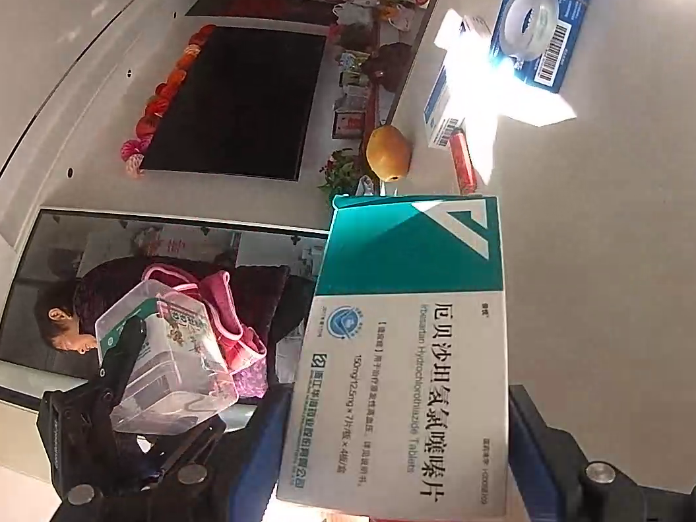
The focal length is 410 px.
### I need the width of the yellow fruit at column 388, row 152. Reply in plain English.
Around 0.060 m across.

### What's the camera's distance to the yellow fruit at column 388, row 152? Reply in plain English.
0.505 m.

